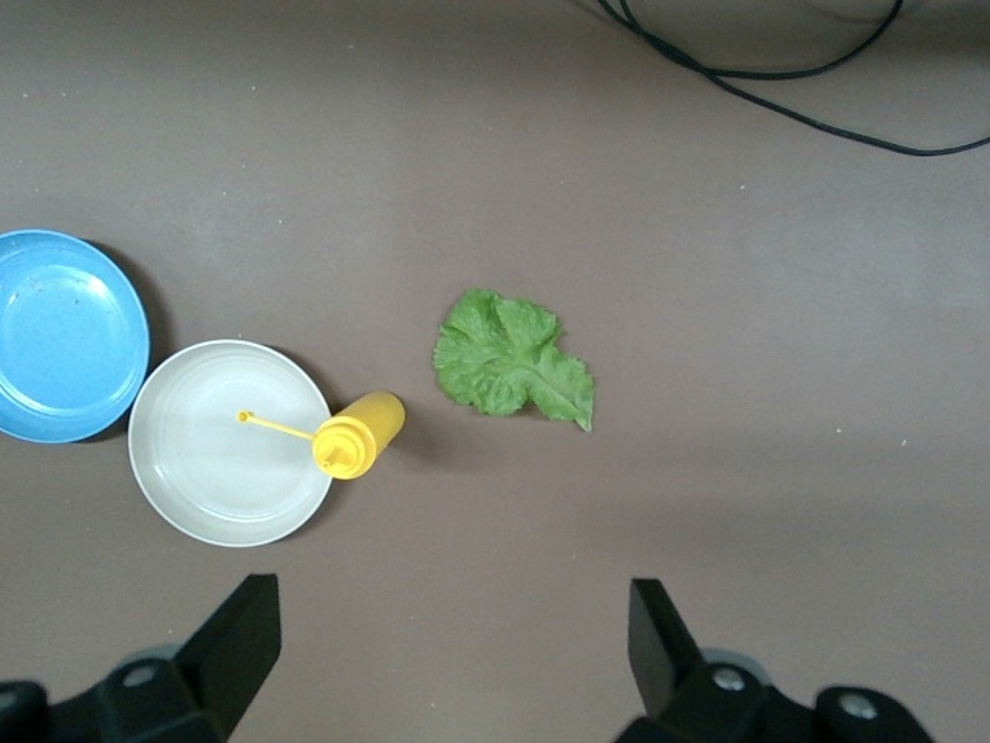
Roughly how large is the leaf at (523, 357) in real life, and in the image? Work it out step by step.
Physical size ≈ 14.1 cm
Edge pixels: (436, 344), (584, 367)
Apparent size = √((584 − 436)² + (367 − 344)²) = 150 px
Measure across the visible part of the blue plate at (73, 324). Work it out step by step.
Physical size ≈ 18.7 cm
Edge pixels: (75, 239), (75, 440)
Apparent size = 440 − 239 = 201 px
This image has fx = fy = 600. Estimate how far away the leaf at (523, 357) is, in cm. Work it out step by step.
Distance = focal length × physical size / apparent size = 600 × 14.1 / 150 = 56.4 cm
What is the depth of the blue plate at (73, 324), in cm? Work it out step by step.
Distance = focal length × physical size / apparent size = 600 × 18.7 / 201 = 55.8 cm
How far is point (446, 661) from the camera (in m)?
0.605
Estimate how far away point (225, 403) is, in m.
0.573
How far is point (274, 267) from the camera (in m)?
0.565
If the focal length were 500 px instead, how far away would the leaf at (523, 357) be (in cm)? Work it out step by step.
Distance = focal length × physical size / apparent size = 500 × 14.1 / 150 = 47.0 cm
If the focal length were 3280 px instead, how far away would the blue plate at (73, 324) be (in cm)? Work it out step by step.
Distance = focal length × physical size / apparent size = 3280 × 18.7 / 201 = 305.2 cm
